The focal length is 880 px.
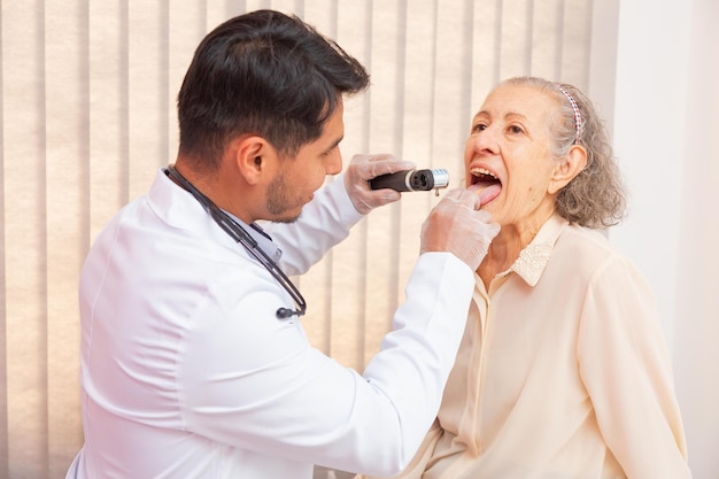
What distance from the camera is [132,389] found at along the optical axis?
3.86 feet

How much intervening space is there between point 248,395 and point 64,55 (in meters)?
1.57

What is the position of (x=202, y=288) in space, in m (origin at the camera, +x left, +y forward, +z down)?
(0.20, 1.13, 0.06)

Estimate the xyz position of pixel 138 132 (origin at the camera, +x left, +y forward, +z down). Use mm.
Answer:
(612, 2428, -296)

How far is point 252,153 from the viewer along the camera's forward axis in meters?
1.22

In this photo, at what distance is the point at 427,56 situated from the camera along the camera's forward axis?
2615mm

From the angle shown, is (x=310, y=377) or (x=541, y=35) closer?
(x=310, y=377)

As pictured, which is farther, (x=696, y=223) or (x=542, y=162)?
(x=696, y=223)

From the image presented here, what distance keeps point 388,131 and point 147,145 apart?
2.30ft

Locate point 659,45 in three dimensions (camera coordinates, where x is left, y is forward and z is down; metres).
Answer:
(-0.90, 2.62, -0.58)

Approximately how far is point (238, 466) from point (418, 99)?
1.62 m

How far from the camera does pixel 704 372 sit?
2734 mm

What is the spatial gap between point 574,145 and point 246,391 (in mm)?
900

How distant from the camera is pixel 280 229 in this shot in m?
1.81

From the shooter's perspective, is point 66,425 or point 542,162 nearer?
point 542,162

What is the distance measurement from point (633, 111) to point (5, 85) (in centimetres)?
180

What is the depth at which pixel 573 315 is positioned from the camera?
1.58 meters

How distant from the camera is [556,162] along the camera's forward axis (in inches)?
67.5

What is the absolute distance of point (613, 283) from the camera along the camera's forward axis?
1543mm

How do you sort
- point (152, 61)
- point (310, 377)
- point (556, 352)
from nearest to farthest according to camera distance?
point (310, 377) → point (556, 352) → point (152, 61)

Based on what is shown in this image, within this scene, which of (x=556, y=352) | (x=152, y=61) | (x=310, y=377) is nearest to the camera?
(x=310, y=377)

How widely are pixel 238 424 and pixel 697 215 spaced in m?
2.02

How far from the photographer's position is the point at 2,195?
7.81 feet
